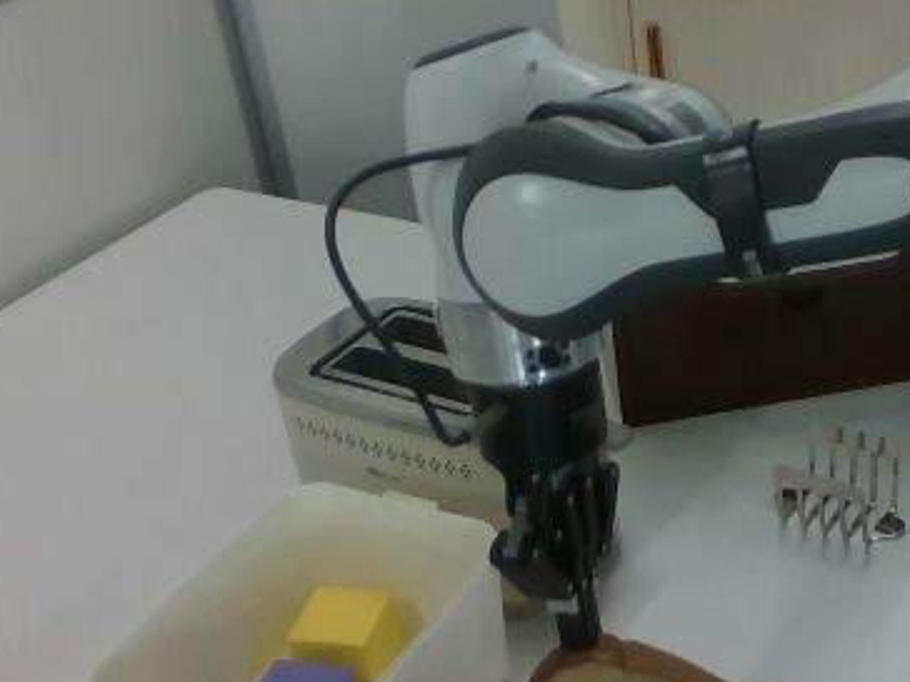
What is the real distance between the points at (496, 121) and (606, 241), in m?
0.140
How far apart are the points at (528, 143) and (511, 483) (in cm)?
23.9
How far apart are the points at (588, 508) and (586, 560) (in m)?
0.034
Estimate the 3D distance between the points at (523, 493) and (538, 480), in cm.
1.2
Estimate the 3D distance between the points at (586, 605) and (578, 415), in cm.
12.9
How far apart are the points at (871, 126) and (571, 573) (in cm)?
36.7
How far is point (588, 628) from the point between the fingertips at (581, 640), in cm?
1.8
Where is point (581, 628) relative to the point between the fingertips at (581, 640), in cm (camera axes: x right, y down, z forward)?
0.1, -1.0, -1.6
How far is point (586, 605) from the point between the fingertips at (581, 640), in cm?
3.1
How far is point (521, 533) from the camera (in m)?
0.844
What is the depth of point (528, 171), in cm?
66.9
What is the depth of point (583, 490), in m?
0.886
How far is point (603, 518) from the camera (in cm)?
91.9
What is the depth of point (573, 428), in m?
0.839
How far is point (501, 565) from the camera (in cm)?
84.3
